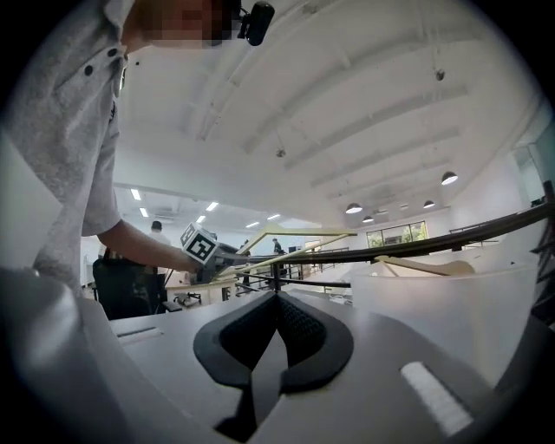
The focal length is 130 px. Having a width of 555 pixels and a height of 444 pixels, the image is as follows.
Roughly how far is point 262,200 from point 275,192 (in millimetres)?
584

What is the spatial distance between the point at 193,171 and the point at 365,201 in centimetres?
665.8

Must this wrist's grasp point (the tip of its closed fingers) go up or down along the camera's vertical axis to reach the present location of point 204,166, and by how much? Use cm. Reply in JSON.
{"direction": "up", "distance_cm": 130.4}

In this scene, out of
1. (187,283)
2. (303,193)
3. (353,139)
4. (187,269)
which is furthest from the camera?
(303,193)

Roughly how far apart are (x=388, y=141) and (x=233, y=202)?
4341mm

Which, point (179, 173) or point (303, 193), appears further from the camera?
point (303, 193)

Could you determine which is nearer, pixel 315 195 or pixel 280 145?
pixel 280 145

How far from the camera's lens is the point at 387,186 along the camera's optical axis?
4279 mm

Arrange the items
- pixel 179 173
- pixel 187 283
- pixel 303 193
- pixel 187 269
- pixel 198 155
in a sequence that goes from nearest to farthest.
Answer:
1. pixel 187 269
2. pixel 187 283
3. pixel 179 173
4. pixel 198 155
5. pixel 303 193

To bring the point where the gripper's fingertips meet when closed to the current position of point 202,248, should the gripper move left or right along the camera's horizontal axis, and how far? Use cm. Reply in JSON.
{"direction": "left", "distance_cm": 16.7}

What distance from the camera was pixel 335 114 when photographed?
2.161 metres

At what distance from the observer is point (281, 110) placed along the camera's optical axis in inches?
81.74

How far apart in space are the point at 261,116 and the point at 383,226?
23.758ft

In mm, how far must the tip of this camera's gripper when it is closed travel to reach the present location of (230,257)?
274

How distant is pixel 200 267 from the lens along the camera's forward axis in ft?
0.957

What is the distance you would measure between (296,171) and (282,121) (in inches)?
77.23

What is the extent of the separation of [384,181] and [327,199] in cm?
267.5

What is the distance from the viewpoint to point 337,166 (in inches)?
150.15

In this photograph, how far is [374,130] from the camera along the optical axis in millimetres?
2366

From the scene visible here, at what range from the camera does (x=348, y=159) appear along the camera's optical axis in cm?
346.2

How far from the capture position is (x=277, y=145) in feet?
9.970

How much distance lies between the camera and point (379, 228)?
5.938 meters

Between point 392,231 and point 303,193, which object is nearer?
point 303,193

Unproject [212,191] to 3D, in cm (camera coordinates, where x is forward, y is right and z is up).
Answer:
(244.2, -131.8, 72.2)

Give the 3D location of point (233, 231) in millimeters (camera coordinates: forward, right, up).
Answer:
(6682, -2334, -222)

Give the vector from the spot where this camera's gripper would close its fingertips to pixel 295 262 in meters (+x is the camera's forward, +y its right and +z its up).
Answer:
(1.010, 0.156, -0.256)

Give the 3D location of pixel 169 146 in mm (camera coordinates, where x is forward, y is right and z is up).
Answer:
(1848, -2076, 1531)
